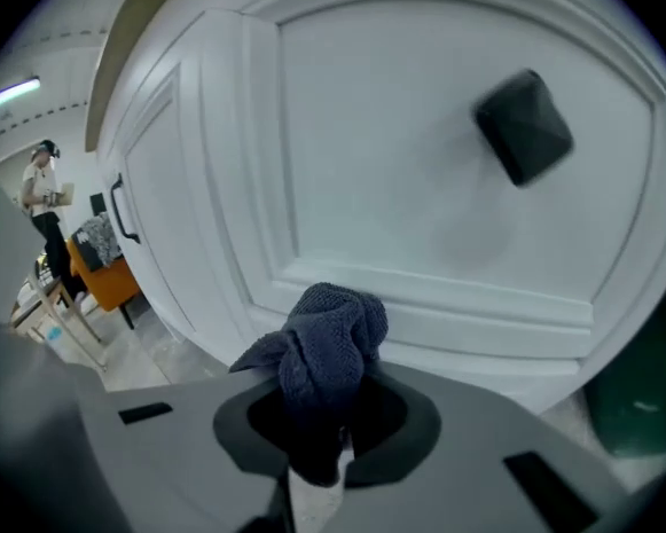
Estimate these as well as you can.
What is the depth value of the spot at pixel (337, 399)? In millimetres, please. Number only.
67
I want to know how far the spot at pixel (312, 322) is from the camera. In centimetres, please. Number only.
7.9
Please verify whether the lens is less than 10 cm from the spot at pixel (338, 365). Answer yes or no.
Yes.
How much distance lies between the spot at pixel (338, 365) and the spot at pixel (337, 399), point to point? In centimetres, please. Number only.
1.7
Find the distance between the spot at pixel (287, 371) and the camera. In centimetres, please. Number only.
6.9
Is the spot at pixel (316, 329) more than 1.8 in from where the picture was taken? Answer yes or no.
Yes.
